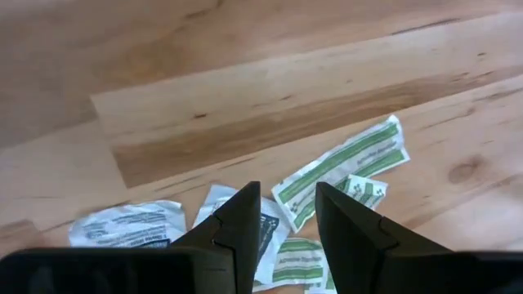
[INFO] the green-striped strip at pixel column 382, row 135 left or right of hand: right
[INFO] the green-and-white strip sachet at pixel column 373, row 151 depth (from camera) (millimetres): 161
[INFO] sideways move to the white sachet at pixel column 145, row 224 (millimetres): 66 to the left
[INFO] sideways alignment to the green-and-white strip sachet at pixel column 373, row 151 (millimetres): 57 to the right
